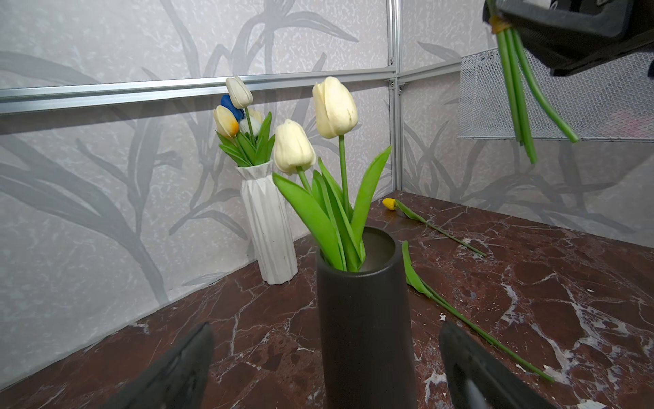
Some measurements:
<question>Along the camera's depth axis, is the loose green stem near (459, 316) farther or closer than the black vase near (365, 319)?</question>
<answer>farther</answer>
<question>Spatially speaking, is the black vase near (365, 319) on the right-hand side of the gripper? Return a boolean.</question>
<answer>true</answer>
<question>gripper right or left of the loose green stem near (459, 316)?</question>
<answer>left</answer>
